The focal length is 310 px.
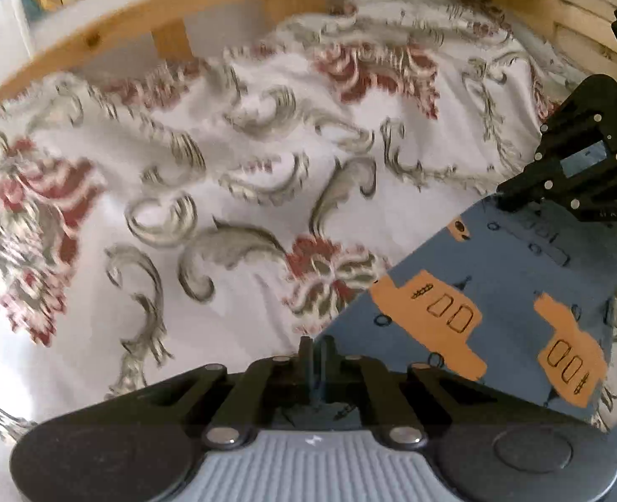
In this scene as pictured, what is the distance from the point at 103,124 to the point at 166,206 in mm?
129

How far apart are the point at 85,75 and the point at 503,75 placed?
512 mm

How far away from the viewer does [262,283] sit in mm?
197

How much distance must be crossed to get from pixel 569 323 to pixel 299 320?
0.164 meters

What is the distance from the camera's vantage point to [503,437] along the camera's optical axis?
4.8cm

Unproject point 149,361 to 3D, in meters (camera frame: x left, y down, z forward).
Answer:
(0.096, 0.065, 0.162)

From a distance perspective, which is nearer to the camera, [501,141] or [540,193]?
[540,193]

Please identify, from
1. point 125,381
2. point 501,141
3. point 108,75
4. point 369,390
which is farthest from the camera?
point 108,75

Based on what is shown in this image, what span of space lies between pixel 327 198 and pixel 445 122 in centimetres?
16.3

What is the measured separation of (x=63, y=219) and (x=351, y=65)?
0.285 meters

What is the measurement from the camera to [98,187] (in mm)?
186

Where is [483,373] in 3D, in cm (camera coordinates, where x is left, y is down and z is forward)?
(-9.3, 6.3, 13.7)

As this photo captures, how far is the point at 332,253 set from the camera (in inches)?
8.35

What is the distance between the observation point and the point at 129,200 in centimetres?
18.7

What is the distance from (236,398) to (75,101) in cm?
31.3

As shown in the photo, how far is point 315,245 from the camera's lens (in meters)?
0.215

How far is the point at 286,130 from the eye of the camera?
0.757 feet

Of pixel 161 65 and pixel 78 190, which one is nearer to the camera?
pixel 78 190

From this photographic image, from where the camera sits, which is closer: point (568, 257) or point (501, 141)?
point (568, 257)

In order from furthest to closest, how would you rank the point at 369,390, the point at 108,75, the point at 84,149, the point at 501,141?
the point at 108,75 → the point at 501,141 → the point at 84,149 → the point at 369,390

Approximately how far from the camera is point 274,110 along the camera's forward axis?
236 millimetres

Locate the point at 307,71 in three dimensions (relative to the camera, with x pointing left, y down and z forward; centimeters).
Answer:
(0.2, -17.3, 26.7)

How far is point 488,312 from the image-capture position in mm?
157
